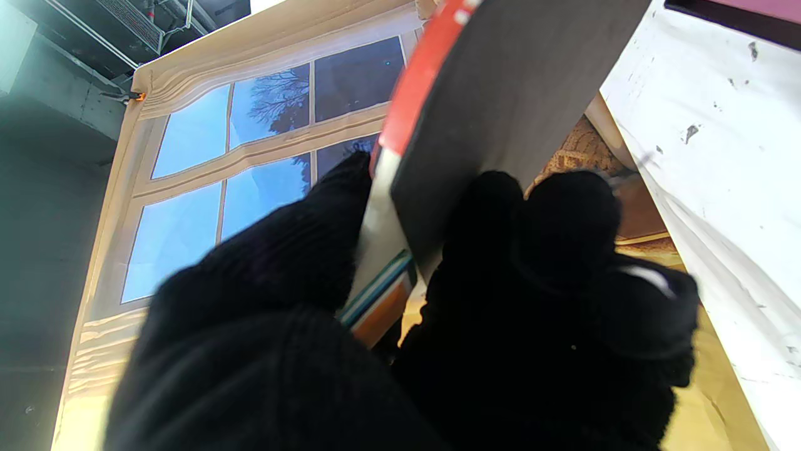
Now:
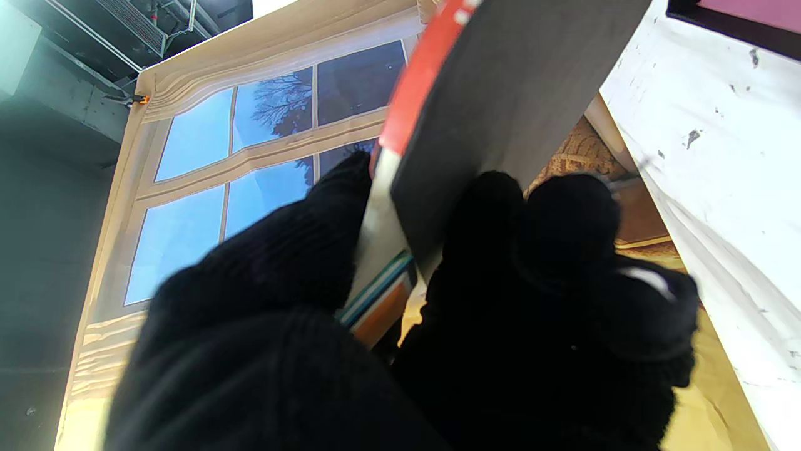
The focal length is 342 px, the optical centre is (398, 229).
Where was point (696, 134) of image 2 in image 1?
[694, 129]
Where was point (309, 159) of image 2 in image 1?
[306, 156]
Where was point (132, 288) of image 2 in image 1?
[129, 286]
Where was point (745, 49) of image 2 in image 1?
[744, 41]
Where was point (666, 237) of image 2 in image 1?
[664, 233]
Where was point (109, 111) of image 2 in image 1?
[106, 109]
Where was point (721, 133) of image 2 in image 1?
[719, 128]
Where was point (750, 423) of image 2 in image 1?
[748, 419]
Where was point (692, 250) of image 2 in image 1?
[690, 246]
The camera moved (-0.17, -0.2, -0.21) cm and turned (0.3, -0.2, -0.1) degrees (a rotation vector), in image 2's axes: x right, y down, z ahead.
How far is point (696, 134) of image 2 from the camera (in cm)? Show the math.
In image 1: (694, 129)
Lens distortion: small
With the camera's turn undone = (694, 129) rotated by (-0.3, 0.2, 0.1) degrees = (696, 131)
Disparity in y = 131 - 134 = -3 px, too small to triangulate
Depth ≈ 29.4 cm
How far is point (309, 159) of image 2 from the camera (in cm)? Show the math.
In image 1: (306, 156)
Lens distortion: small
With the camera's turn undone = (306, 156) rotated by (-0.3, 0.2, 0.1) degrees = (308, 158)
Disparity in x = 308 - 309 = -1 px, too small to triangulate
Depth ≈ 69.4 cm
